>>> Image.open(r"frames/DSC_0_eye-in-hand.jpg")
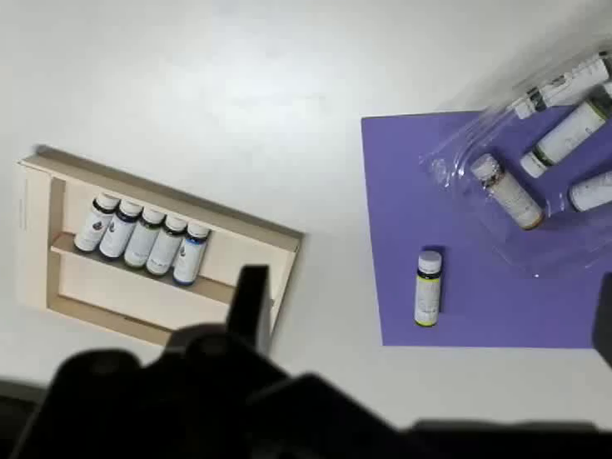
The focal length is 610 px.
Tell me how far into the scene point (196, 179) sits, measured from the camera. Approximately 60.5 cm
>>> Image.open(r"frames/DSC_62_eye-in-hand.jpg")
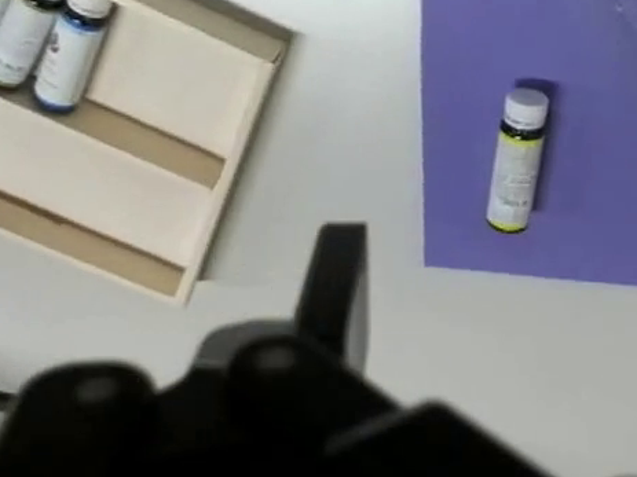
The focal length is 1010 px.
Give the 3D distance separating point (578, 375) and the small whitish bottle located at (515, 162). Approximately 17.2 cm
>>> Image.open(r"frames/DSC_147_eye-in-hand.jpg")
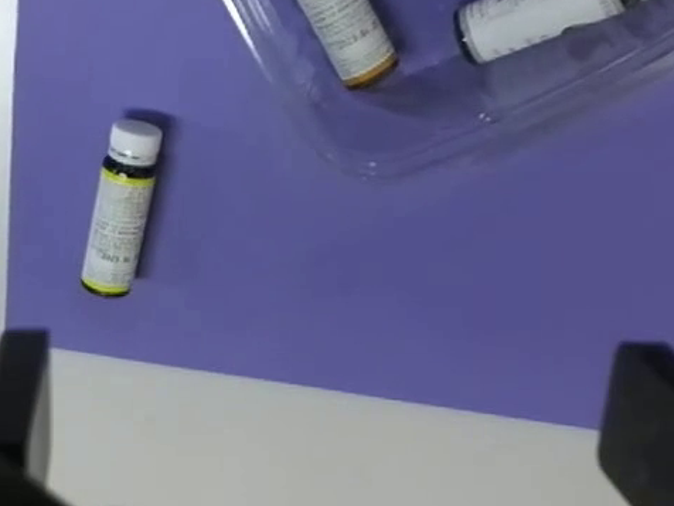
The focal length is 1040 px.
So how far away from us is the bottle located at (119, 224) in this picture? Approximately 44.4 cm
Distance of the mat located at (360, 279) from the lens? Approximately 49.0 cm
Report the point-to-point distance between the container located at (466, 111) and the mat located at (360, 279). Approximately 9.0 cm
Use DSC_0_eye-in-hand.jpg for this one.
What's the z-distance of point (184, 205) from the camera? Approximately 61.4 cm
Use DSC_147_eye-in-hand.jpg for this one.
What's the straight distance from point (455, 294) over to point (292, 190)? Approximately 9.1 cm
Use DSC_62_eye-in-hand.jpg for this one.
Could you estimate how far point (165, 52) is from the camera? Approximately 55.4 cm
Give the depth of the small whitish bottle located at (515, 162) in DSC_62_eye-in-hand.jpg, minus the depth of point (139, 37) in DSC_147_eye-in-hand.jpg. 7.7 cm
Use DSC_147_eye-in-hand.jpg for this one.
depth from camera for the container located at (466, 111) Approximately 45.9 cm
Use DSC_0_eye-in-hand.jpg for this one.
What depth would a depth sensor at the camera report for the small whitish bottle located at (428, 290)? Approximately 59.2 cm
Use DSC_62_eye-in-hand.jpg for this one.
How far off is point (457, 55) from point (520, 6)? Approximately 4.3 cm
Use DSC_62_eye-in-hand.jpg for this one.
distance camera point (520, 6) Approximately 48.9 cm
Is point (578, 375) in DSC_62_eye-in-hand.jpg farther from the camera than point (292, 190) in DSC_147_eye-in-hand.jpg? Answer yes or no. Yes
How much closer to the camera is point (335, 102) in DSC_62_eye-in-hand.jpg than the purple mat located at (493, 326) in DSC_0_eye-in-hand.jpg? 8.2 cm
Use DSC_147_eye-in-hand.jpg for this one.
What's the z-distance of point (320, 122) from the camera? Approximately 45.6 cm
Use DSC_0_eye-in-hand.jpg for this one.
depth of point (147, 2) Approximately 52.6 cm
